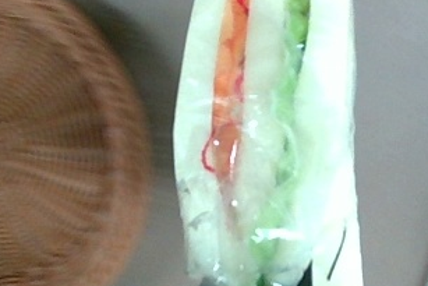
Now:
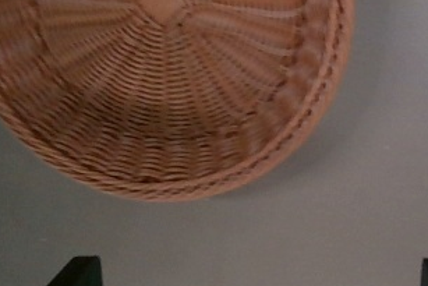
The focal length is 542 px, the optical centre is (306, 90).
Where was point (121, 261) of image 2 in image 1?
out of view
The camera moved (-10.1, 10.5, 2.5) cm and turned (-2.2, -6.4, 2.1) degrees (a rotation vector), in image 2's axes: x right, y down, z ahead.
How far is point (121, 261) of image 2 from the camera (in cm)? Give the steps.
Match in image 1: out of view, so can't triangulate
Estimated depth ≈ 48.8 cm
